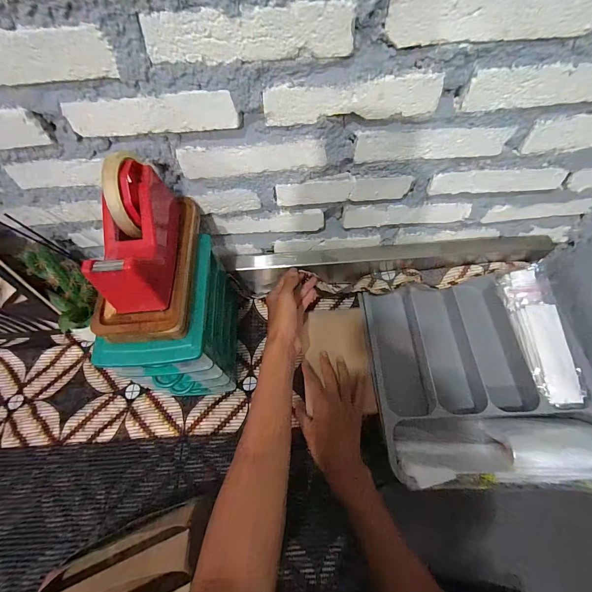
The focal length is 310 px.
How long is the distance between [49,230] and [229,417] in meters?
0.415

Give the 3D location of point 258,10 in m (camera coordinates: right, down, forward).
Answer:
(-0.032, -0.249, 0.274)

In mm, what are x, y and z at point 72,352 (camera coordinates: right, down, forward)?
(-421, 107, 590)

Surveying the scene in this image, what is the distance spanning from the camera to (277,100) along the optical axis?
33.9 centimetres

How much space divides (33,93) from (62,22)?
0.086 m

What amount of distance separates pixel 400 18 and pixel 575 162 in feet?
1.077

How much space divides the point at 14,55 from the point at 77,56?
5.5 cm

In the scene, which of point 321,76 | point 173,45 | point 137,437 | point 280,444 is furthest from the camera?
point 137,437

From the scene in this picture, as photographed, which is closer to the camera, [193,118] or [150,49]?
[150,49]

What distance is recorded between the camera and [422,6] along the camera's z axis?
0.282 metres

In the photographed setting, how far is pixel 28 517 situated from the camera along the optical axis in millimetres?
474

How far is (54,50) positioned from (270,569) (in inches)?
20.57

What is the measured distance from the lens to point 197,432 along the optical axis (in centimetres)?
52.2

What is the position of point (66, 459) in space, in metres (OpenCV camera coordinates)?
(-0.371, 0.264, 0.508)

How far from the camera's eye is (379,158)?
411 millimetres

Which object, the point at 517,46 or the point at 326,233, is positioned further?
the point at 326,233

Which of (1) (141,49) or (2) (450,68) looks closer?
(1) (141,49)

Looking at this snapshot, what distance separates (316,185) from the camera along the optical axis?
1.469ft

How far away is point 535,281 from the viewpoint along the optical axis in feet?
1.735

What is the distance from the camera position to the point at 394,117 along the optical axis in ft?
1.197

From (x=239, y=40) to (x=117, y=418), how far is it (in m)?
0.569

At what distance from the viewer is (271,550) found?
0.303 m

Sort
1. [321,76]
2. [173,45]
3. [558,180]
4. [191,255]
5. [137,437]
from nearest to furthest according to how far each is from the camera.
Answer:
[173,45] → [321,76] → [191,255] → [558,180] → [137,437]
